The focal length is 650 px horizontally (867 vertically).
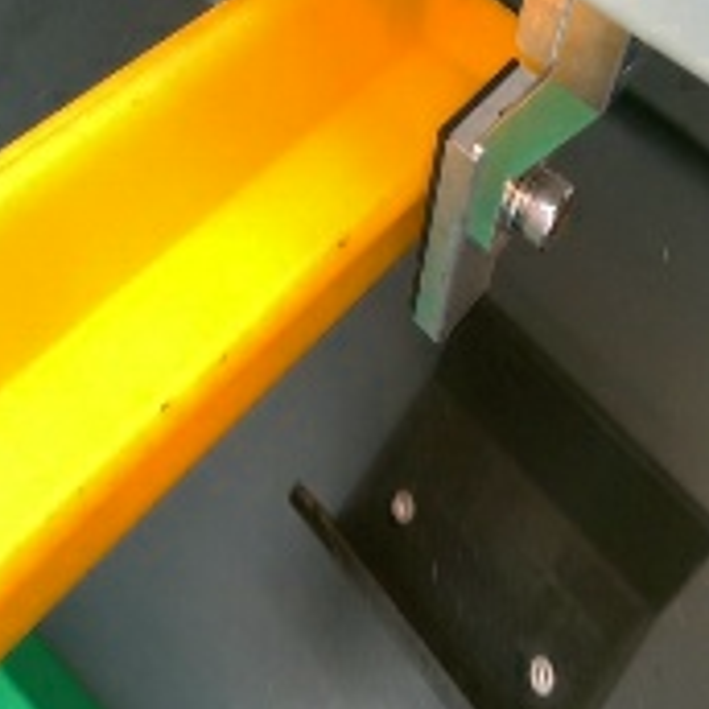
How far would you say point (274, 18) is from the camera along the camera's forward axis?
0.12m

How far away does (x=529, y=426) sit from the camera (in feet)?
0.94

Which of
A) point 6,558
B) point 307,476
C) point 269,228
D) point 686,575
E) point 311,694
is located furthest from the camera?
point 307,476

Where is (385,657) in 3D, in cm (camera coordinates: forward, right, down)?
(29.2, 1.3, 10.1)

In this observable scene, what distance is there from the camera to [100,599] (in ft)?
1.04

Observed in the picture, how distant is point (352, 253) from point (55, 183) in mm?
53

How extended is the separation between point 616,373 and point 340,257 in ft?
0.74

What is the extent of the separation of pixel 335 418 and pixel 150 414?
8.77 inches

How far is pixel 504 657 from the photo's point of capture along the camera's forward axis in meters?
0.28

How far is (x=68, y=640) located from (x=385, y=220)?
27.2cm

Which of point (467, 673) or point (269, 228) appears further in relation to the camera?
point (467, 673)

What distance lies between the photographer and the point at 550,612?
0.28 meters

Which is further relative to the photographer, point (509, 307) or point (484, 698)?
point (509, 307)

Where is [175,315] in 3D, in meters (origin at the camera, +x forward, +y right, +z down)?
(0.111, -0.031, -0.005)

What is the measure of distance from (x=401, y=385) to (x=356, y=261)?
0.20 meters

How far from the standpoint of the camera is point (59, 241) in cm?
10.3

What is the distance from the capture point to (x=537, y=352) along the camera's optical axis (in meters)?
0.28

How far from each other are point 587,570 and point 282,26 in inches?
8.88

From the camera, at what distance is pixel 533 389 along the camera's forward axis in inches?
11.05

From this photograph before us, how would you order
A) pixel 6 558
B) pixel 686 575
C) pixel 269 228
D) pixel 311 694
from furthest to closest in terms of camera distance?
pixel 311 694 > pixel 686 575 > pixel 269 228 > pixel 6 558

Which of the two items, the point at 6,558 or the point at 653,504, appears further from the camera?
the point at 653,504

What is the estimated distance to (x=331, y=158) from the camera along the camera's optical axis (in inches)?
5.13

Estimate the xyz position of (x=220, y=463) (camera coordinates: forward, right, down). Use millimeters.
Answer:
(326, -69, 42)
